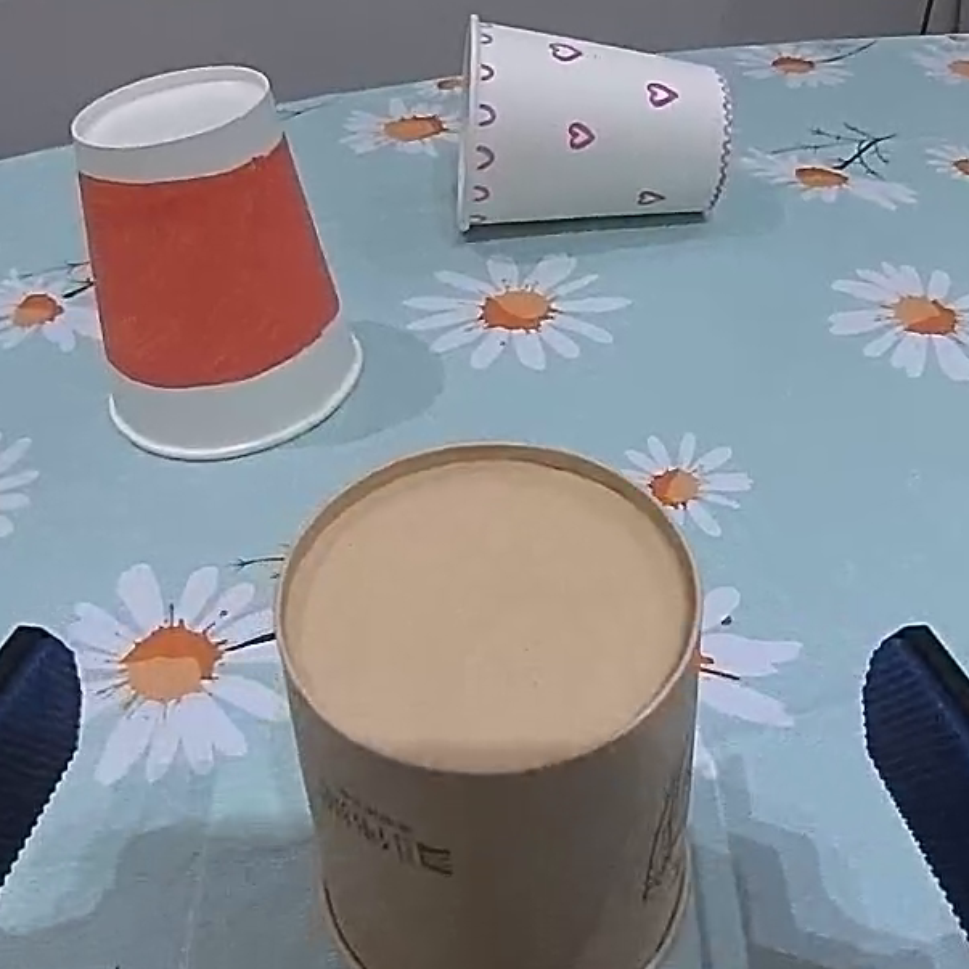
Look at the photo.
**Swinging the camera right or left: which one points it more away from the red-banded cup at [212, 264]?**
right

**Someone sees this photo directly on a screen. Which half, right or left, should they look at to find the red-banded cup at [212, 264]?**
left

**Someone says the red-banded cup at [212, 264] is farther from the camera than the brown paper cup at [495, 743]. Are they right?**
yes

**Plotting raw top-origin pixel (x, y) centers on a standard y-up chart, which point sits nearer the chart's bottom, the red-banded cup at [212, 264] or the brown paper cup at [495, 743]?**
the red-banded cup

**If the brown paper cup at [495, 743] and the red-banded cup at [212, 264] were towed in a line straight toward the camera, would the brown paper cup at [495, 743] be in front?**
yes

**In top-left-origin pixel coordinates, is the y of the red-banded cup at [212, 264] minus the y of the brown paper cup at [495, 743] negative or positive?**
negative

